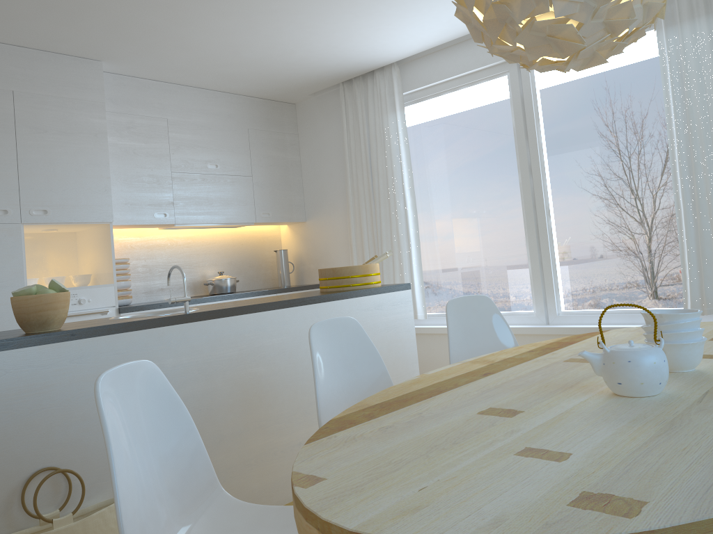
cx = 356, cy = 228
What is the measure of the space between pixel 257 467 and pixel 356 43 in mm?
3014

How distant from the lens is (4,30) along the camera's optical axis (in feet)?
12.2

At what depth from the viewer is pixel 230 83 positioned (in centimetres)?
515

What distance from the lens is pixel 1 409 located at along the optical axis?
208 centimetres

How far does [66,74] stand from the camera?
4.18m

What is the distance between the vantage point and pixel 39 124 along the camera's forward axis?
4015 mm

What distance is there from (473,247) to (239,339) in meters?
2.45

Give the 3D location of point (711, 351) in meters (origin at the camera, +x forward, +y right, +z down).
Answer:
(1.86, 1.08, 0.37)

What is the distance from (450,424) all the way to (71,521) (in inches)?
58.6

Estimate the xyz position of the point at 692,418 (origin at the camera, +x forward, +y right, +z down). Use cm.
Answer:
(120, 66, 37)

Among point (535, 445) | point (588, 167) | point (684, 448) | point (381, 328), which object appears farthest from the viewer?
point (588, 167)

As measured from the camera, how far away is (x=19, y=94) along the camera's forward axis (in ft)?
13.0

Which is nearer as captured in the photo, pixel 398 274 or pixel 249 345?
pixel 249 345

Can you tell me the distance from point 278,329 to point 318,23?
215 cm

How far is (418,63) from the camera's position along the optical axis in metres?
4.97

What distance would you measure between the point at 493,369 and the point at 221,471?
1406 millimetres

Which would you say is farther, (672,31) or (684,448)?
(672,31)

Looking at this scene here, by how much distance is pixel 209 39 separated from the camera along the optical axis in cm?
416

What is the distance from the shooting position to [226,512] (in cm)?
161

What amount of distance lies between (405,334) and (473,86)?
2.11 m

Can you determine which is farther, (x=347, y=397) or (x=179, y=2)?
(x=179, y=2)

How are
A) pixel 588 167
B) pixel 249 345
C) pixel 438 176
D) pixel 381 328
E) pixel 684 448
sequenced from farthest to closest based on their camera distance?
1. pixel 438 176
2. pixel 588 167
3. pixel 381 328
4. pixel 249 345
5. pixel 684 448

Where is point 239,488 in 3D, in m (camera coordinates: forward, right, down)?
(2.73, -0.52, 1.15)
